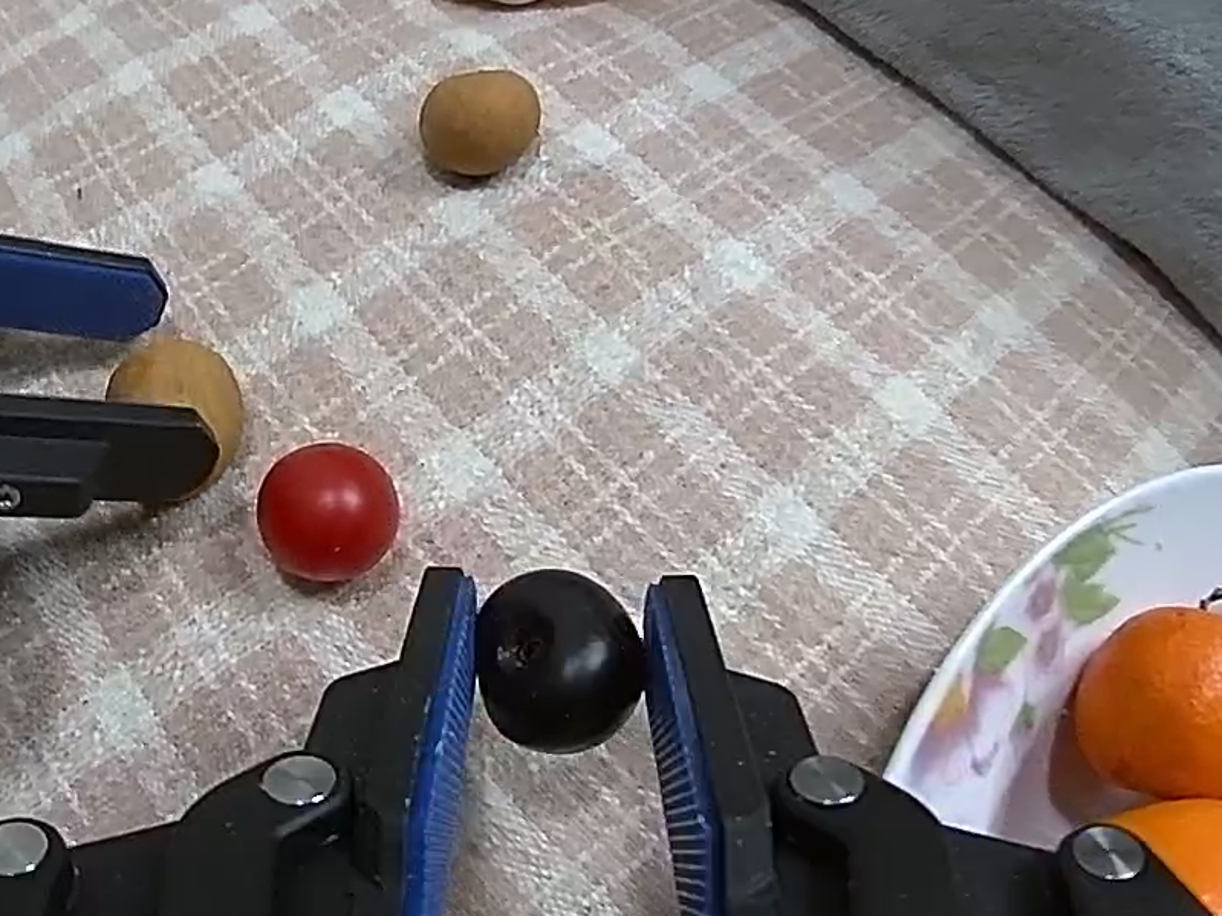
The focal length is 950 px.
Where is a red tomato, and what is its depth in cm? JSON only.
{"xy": [331, 511], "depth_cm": 15.3}
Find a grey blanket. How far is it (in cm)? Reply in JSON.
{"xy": [1164, 84], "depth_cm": 18.3}
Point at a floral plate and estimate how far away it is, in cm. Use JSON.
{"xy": [985, 753], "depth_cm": 12.8}
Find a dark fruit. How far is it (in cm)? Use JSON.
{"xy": [552, 643], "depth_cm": 11.4}
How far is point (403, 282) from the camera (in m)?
0.202
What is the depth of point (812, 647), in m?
0.162
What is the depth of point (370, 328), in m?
0.195
